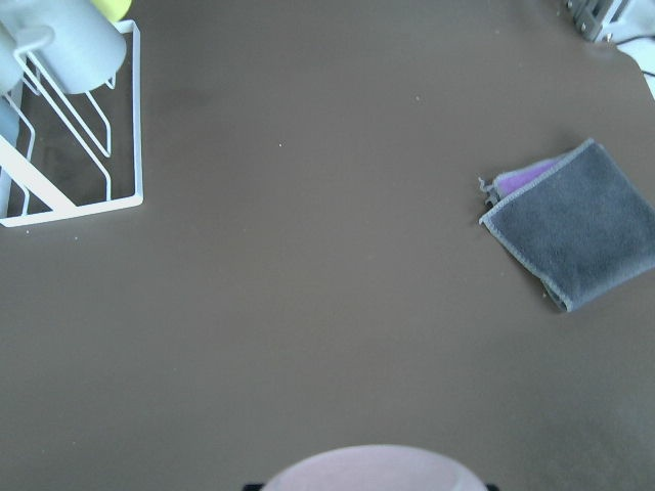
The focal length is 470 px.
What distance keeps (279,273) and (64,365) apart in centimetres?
18.9

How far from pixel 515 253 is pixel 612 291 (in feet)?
0.268

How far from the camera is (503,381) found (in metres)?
0.364

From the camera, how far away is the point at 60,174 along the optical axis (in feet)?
1.511

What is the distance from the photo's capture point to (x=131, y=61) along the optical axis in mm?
516

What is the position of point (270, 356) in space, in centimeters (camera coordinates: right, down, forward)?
(-4.7, 9.1, 38.1)

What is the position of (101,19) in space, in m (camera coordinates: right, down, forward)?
(-0.184, -0.182, 0.383)

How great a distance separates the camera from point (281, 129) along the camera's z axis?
469mm

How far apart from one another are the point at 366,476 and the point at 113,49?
0.396m

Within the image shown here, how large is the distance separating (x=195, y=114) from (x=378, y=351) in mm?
298

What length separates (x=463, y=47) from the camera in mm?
498

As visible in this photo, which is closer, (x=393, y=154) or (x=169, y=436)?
(x=169, y=436)

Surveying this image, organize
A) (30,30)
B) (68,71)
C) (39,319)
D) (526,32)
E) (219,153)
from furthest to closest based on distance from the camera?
(526,32) → (219,153) → (39,319) → (68,71) → (30,30)

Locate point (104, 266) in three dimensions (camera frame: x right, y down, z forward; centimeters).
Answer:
(-19.8, 2.0, 41.9)

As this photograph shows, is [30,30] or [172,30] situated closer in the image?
[30,30]

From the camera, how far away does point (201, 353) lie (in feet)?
1.261

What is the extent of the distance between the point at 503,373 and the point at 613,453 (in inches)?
3.58

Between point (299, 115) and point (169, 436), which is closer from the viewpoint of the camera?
point (169, 436)

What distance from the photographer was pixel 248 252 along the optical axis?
0.418 meters

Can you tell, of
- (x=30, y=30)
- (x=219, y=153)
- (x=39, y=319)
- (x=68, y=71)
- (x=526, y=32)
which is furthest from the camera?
(x=526, y=32)

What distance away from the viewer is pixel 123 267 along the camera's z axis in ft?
1.371

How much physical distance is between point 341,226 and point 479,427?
0.196 m

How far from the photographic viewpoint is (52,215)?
1.417ft
